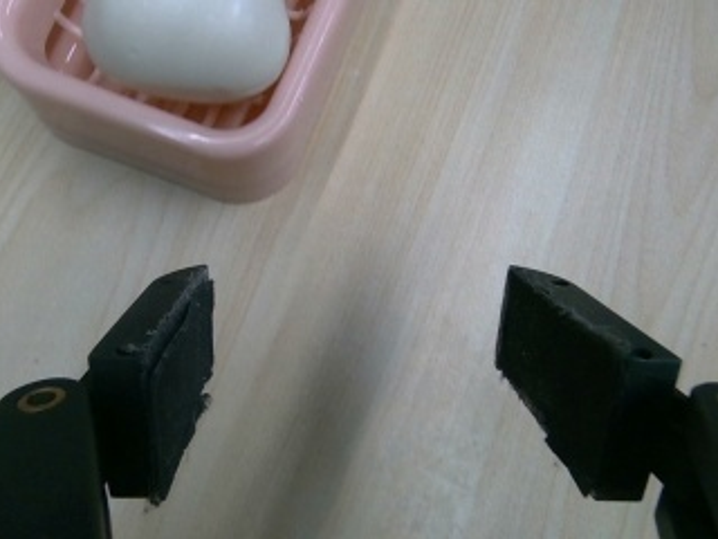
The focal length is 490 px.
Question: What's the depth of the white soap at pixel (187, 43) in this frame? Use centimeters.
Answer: 11.0 centimeters

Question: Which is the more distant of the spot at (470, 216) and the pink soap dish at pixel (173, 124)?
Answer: the spot at (470, 216)

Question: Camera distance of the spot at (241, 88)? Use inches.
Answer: 4.6 inches

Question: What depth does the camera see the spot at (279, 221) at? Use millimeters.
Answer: 151 millimeters

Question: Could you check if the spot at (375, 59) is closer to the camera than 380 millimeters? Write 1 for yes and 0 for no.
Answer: 1

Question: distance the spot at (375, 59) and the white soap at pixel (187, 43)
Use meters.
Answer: 0.074 meters

